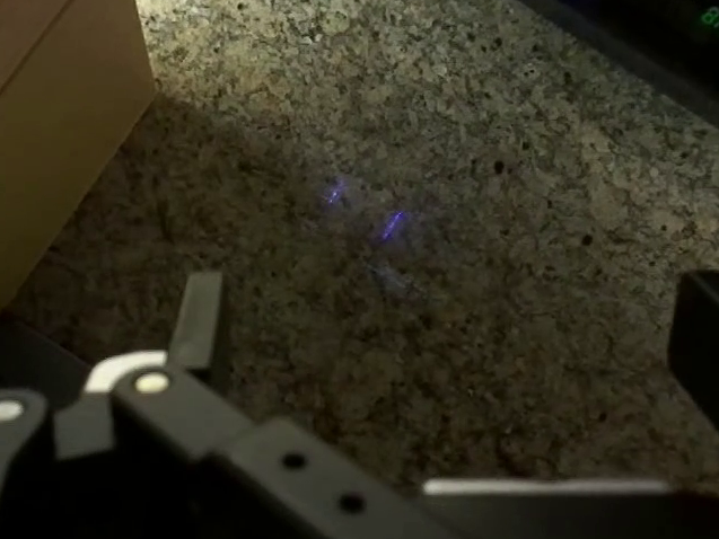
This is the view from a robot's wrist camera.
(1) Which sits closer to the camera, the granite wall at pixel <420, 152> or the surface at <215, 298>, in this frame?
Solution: The surface at <215, 298>
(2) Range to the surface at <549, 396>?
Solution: 0.767 m
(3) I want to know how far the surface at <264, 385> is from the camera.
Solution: 0.734 m
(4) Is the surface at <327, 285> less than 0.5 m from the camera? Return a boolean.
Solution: False
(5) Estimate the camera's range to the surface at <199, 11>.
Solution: 0.748 m
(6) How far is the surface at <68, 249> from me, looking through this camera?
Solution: 0.720 m
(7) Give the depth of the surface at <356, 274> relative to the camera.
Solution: 0.756 m
